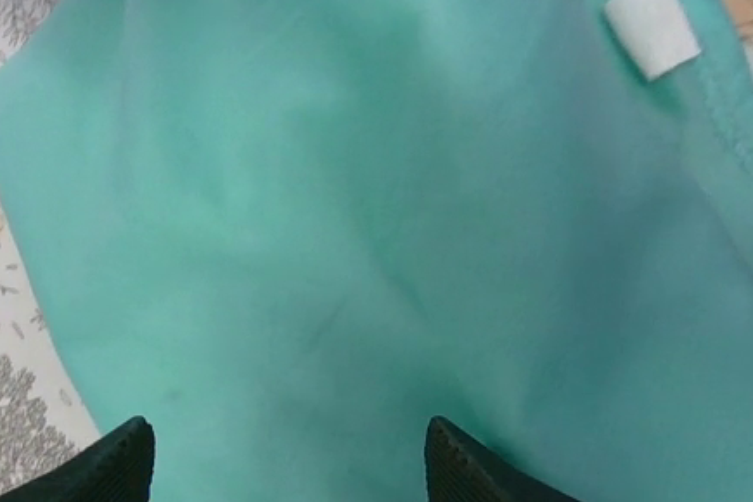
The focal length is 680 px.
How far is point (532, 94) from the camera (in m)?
0.14
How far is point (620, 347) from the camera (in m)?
0.16
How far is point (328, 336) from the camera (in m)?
0.20
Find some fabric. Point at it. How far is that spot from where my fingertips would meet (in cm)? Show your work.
Where the fingertips would meet: at (286, 431), depth ≈ 14.9 cm
Fabric: at (379, 187), depth ≈ 17.5 cm
Forward = object depth - fingertip depth = 17.5 - 14.9 = 2.6 cm
Right of the fingertips ≈ 2.4 cm
Down from the fingertips ≈ -5.9 cm
Total distance = √(forward² + right² + down²) = √(2.6² + 2.4² + (-5.9)²) = 6.9 cm
